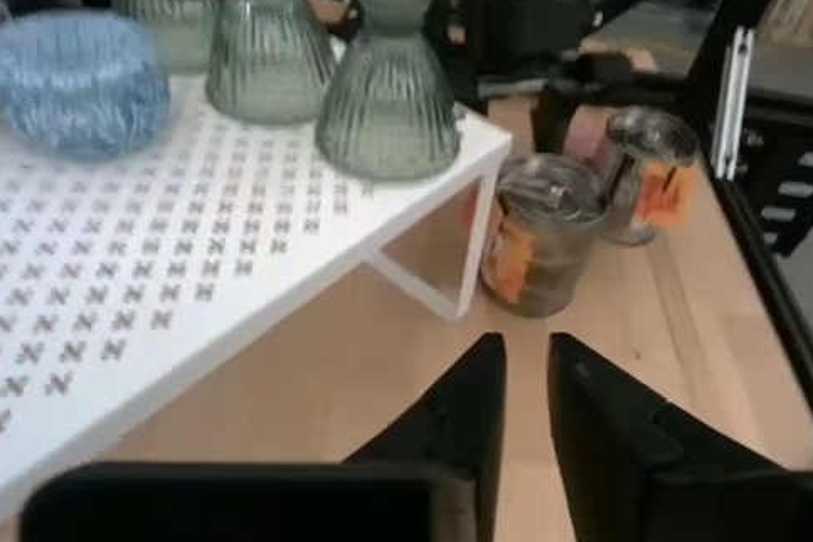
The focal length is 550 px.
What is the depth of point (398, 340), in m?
0.374
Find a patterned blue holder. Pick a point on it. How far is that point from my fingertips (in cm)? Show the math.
Where the fingertips would meet: pixel (523, 357), depth: about 11.0 cm
Patterned blue holder: pixel (73, 78), depth: about 20.0 cm
Ahead = object depth - fingertip depth = 20.0 - 11.0 = 9.0 cm
Right of the fingertips: about -15.8 cm
Down from the fingertips: about -8.7 cm
Total distance = sqrt(ahead^2 + right^2 + down^2) = sqrt(9.0^2 + (-15.8)^2 + (-8.7)^2) = 20.2 cm
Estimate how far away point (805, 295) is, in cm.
172.0
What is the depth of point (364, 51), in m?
0.226
